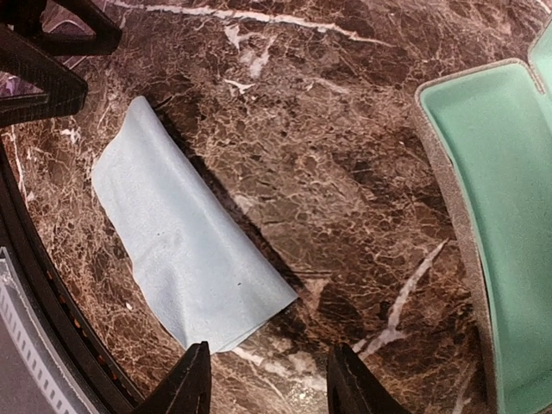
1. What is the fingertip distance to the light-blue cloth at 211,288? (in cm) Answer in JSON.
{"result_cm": 5.0}
